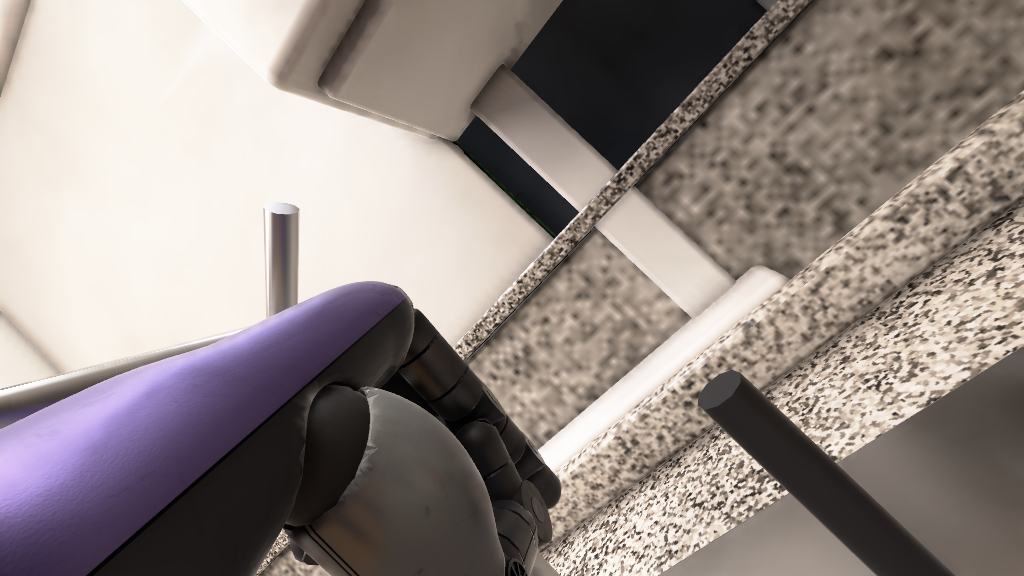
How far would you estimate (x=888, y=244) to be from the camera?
1.301 ft

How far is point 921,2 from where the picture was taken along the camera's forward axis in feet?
1.587

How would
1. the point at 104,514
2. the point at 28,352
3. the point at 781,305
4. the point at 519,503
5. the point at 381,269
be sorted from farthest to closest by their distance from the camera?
the point at 28,352, the point at 381,269, the point at 781,305, the point at 519,503, the point at 104,514

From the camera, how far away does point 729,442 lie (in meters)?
0.437

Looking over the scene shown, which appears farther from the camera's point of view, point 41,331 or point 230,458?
point 41,331

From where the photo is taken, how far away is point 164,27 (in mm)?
745

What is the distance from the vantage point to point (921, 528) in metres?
0.238

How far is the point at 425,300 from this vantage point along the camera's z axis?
0.729m

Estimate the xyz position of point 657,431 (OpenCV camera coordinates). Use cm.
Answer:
(17.2, 16.9, 48.9)

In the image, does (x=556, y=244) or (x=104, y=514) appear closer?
(x=104, y=514)

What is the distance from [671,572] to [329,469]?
0.368 meters

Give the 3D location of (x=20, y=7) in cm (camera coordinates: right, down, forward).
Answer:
(-95.0, -54.2, 80.1)

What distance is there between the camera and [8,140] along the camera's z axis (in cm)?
89.4

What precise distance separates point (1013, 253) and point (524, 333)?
0.531m

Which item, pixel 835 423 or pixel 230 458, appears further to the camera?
pixel 835 423

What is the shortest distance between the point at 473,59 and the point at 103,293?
0.987 metres

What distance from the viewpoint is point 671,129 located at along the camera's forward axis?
1.836 feet

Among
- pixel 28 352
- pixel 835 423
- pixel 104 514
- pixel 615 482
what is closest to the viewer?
pixel 104 514

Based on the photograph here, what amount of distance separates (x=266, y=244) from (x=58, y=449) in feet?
0.703

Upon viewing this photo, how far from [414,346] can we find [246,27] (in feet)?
1.090

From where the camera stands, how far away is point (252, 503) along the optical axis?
0.087 meters

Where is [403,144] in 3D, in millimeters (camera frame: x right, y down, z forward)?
(-178, -236, 681)

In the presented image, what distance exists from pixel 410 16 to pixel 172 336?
0.890m
